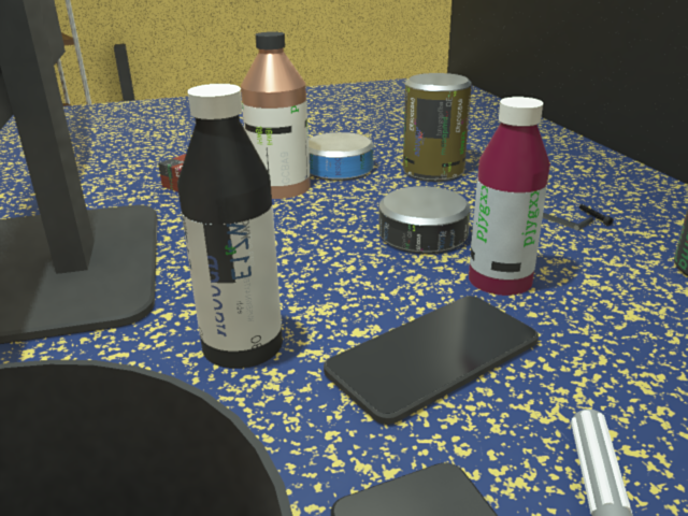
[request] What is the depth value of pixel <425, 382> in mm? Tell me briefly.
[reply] Depth: 392 millimetres.
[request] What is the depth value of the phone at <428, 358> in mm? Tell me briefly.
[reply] Depth: 414 millimetres.
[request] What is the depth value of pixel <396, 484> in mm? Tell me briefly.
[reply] Depth: 321 millimetres.
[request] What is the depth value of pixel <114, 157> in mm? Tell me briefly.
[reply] Depth: 814 millimetres.
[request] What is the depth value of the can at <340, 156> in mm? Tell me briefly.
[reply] Depth: 709 millimetres.
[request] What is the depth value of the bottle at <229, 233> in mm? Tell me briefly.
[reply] Depth: 373 millimetres.
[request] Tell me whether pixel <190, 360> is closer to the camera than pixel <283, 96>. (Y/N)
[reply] Y.
